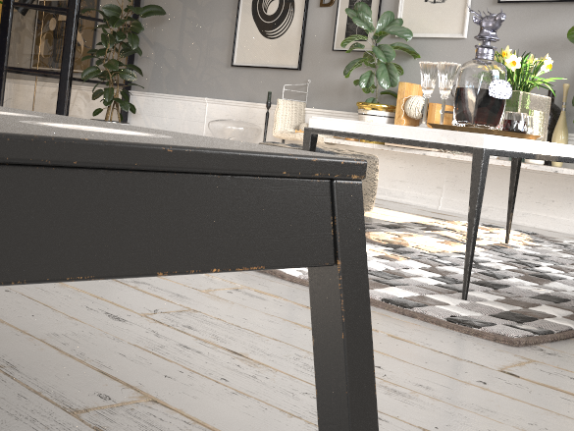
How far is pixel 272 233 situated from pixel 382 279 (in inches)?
83.9

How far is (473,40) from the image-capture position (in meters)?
5.69

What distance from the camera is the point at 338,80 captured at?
652 cm

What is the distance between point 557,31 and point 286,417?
14.5 feet

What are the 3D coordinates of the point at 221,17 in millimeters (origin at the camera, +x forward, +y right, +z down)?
(7465, -575, -1730)

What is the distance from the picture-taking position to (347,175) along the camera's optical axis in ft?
2.44

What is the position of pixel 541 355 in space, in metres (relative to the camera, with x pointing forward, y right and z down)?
(2.08, 0.60, 0.33)

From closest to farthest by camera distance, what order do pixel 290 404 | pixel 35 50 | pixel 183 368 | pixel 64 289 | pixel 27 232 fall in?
pixel 27 232 < pixel 290 404 < pixel 183 368 < pixel 64 289 < pixel 35 50

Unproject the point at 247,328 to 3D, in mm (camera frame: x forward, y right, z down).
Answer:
(2021, -90, 256)

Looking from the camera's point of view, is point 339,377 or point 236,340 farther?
point 236,340

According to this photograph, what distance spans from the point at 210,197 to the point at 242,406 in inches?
35.5

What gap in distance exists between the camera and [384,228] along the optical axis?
13.7 ft

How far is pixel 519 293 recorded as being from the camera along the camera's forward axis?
284cm

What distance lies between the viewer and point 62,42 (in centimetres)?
738

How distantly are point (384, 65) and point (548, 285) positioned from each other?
120 inches

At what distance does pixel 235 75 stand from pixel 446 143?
4894 millimetres

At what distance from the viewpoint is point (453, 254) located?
3538 mm

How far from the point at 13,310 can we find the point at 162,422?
70cm

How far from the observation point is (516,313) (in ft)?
8.10

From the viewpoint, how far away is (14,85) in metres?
7.43

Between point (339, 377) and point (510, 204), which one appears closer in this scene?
point (339, 377)

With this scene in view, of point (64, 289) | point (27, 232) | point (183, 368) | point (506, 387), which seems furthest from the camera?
point (64, 289)
